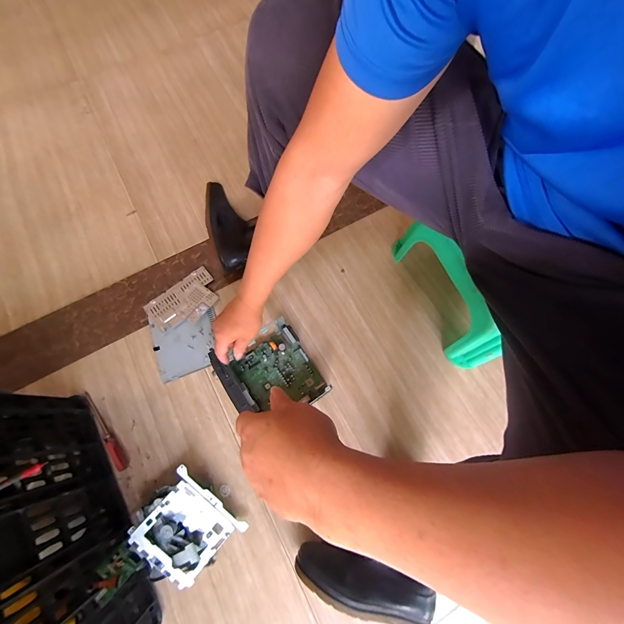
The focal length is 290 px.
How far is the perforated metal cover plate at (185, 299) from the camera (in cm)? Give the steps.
Edge pixels: (148, 322), (213, 278)
Physical size ≈ 19.5 cm
Apparent size = √((213 − 148)² + (322 − 278)²) = 78 px
Depth = focal length × physical size ÷ apparent size = 290 × 19.5 ÷ 78 = 72.5 cm
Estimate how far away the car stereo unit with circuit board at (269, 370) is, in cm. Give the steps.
Edge pixels: (227, 394), (306, 354)
Physical size ≈ 18.7 cm
Apparent size = √((306 − 227)² + (394 − 354)²) = 89 px
Depth = focal length × physical size ÷ apparent size = 290 × 18.7 ÷ 89 = 60.9 cm
